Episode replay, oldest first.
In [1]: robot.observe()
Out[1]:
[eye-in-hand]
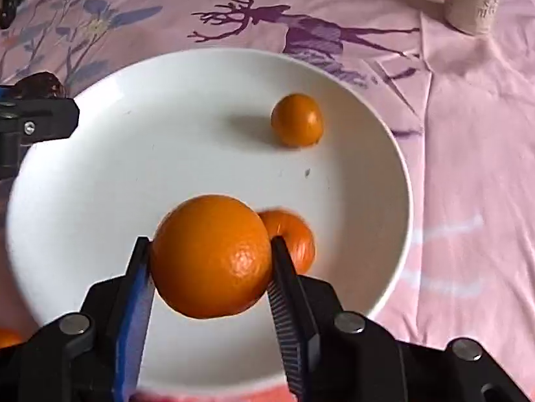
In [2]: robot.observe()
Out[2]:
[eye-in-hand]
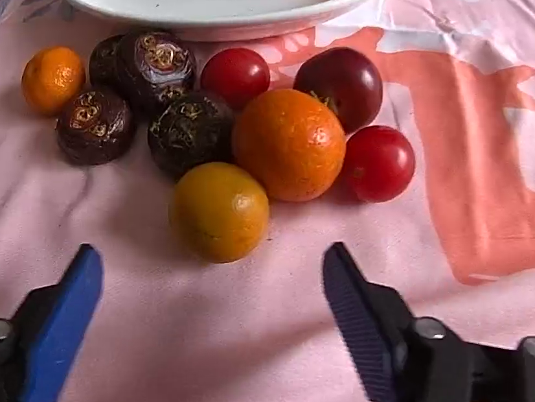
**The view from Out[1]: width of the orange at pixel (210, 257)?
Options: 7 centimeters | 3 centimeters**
3 centimeters

